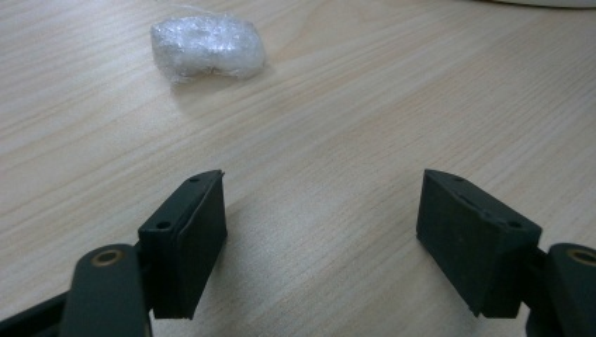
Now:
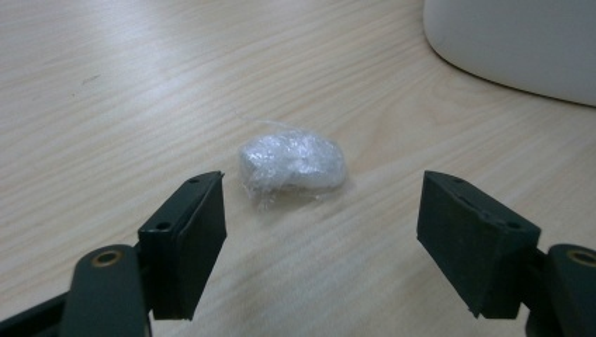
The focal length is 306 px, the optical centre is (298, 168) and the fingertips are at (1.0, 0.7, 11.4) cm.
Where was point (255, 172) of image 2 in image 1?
[165, 46]
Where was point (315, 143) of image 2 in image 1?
[229, 22]
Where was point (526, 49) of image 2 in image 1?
out of view
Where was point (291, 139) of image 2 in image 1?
[206, 20]
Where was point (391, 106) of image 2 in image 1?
[320, 5]
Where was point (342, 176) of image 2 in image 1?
[258, 57]
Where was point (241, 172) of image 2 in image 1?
[152, 47]
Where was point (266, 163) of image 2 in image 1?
[177, 38]
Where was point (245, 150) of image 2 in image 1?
[157, 27]
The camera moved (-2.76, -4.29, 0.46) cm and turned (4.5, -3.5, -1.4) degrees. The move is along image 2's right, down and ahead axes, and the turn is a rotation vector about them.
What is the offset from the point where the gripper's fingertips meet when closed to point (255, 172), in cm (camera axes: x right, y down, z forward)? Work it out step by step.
In image 1: (165, 46)
Lens distortion: small
Corrected for the turn = (165, 46) rotated by (-4.5, 3.5, 1.4) degrees = (193, 73)
Parallax in y = 73 − 172 = -99 px
Pixels from centre = 73 − 168 = -95 px
Depth = (focal length × move down − pixels from centre × move ahead) ÷ parallax = (306 × (-4.29) − (-95) × 0.46) ÷ (-99) = (-1312.74 − (-43.7)) ÷ (-99) = -1269.04 ÷ (-99) = 12.8 cm
Right of the camera = (x − centre x) × depth ÷ focal length = (255 − 298) × 12.8 ÷ 306 = -1.8 cm
Down from the camera = (y − centre y) × depth ÷ focal length = (172 − 168) × 12.8 ÷ 306 = 0.2 cm
From the fingertips = (right, down, depth) − fingertips = (-1.8, 0.2, 12.8) − (1.0, 0.7, 11.4) = (-2.8, -0.5, 1.4) cm
Is that point where the fingertips would close? no
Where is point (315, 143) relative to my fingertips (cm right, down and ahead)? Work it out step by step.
In image 1: (229, 22)
Lens distortion: small
Corrected for the turn = (229, 22) rotated by (-4.5, 3.5, 1.4) degrees = (253, 51)
Parallax in y = 51 − 143 = -92 px
Pixels from centre = 51 − 168 = -117 px
Depth = (focal length × move down − pixels from centre × move ahead) ÷ parallax = (306 × (-4.29) − (-117) × 0.46) ÷ (-92) = (-1312.74 − (-53.82)) ÷ (-92) = -1258.92 ÷ (-92) = 13.7 cm
Right of the camera = (x − centre x) × depth ÷ focal length = (315 − 298) × 13.7 ÷ 306 = 0.8 cm
Down from the camera = (y − centre y) × depth ÷ focal length = (143 − 168) × 13.7 ÷ 306 = -1.1 cm
From the fingertips = (right, down, depth) − fingertips = (0.8, -1.1, 13.7) − (1.0, 0.7, 11.4) = (-0.2, -1.8, 2.3) cm
Is that point where the fingertips would close? no
